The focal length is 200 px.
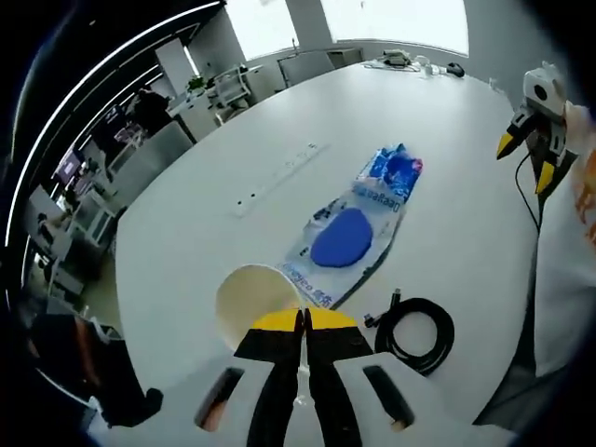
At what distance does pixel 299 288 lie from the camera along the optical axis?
258 millimetres

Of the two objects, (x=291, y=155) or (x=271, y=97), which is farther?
(x=271, y=97)

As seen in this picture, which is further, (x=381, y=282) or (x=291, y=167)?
(x=291, y=167)

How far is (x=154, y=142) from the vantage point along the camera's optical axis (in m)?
0.689

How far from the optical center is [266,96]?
9.341 feet

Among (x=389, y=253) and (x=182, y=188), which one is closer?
(x=389, y=253)

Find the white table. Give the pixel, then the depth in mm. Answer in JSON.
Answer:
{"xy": [186, 234], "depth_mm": 410}

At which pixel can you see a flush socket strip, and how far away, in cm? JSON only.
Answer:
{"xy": [279, 178], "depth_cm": 43.6}

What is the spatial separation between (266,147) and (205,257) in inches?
13.88

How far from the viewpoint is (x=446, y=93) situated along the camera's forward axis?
588mm

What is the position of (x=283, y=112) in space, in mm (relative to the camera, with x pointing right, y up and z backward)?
(-80, 430, -688)

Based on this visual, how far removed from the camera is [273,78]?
2731 millimetres

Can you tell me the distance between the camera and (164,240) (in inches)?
16.55

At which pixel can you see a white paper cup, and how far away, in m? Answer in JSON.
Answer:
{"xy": [250, 298], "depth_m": 0.137}

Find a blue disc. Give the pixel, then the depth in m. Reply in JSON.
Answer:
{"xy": [340, 238], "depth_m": 0.295}

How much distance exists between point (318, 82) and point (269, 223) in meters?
0.944

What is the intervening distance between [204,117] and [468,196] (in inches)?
124.78

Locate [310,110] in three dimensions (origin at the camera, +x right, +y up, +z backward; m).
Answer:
(0.024, 0.408, -0.641)

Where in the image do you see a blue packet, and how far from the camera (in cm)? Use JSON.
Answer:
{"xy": [393, 174], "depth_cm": 34.8}

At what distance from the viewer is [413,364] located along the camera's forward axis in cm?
16.5

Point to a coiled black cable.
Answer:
[414,335]

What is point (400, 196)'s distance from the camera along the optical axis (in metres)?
0.318

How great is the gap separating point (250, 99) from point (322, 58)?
6.712ft
